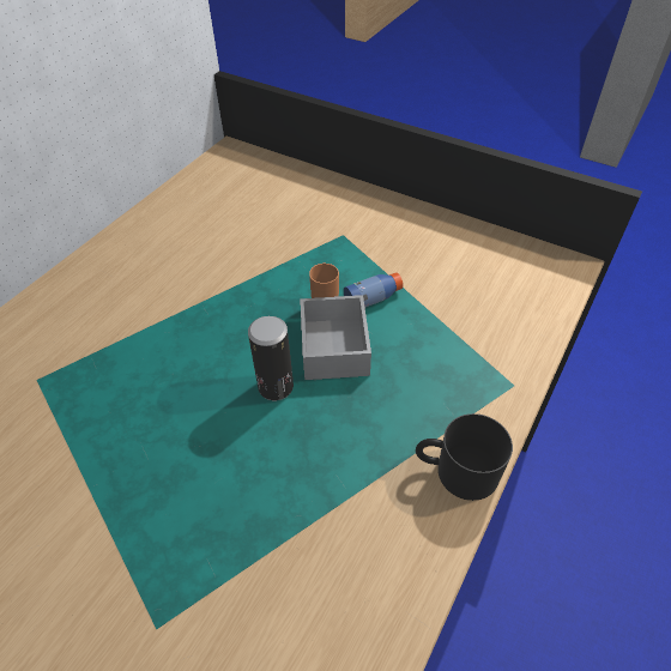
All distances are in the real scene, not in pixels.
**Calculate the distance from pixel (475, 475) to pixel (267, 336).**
roughly 12.4 inches

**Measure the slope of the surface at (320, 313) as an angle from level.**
roughly 90°

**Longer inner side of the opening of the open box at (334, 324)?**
roughly 4.3 inches

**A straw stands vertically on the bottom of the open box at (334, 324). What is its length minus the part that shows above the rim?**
roughly 1.9 inches

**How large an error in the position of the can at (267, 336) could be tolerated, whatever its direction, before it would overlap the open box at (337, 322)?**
roughly 0.7 inches

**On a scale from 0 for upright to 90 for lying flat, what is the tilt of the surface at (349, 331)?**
roughly 90°

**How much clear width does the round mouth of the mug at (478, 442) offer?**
roughly 3.2 inches

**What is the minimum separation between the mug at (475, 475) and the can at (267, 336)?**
roughly 8.2 inches

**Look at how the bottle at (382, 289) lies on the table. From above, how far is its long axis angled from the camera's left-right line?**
roughly 27°

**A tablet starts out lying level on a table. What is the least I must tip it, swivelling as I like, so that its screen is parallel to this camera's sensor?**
roughly 41°

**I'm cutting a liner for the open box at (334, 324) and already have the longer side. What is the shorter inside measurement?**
roughly 3.5 inches

